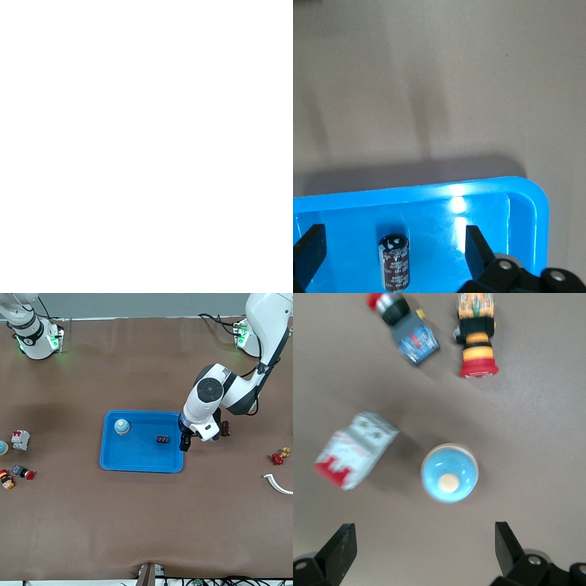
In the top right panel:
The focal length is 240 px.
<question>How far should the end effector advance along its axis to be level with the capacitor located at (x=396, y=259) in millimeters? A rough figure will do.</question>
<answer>Still 49 mm.</answer>
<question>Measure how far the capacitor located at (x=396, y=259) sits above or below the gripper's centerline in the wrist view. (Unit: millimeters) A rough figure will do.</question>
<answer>Looks like 44 mm down.</answer>
